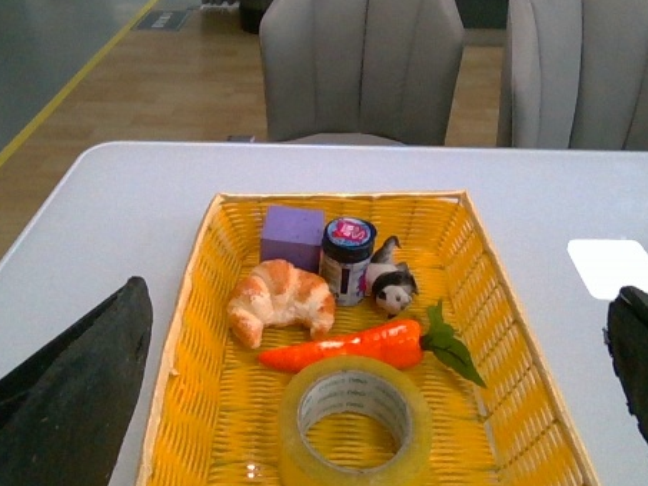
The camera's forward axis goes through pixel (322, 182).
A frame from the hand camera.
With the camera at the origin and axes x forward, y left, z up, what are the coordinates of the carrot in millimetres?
(471, -63, -132)
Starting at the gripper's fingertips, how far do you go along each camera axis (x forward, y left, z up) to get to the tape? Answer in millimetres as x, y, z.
(330, -27, -135)
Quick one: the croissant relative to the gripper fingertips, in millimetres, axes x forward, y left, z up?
(406, 45, -79)
